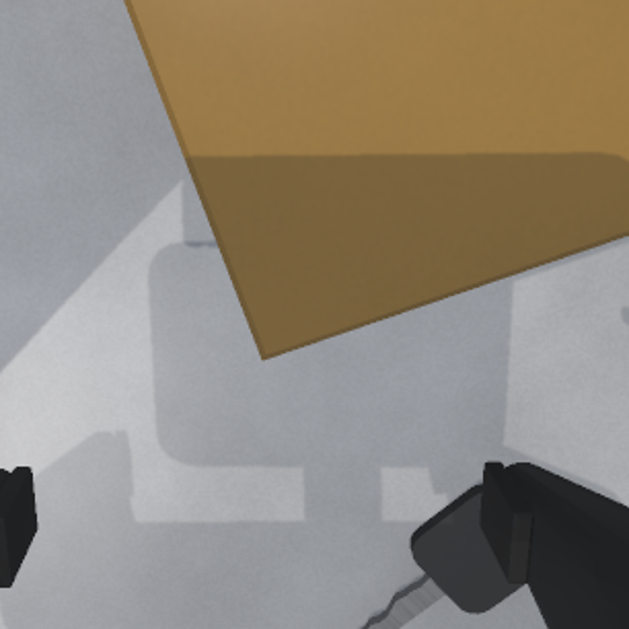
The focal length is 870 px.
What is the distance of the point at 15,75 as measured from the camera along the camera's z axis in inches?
6.34

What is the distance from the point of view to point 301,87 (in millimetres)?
92

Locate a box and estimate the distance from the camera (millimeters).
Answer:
(455,13), 90 millimeters

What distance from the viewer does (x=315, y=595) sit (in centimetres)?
19.2

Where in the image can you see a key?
[447,570]

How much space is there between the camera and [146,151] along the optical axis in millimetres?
166

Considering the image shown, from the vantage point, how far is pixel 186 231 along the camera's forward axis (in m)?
0.170

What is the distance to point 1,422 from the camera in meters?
0.179

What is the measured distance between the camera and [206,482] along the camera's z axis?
0.184 meters

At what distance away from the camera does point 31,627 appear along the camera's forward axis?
0.630 ft
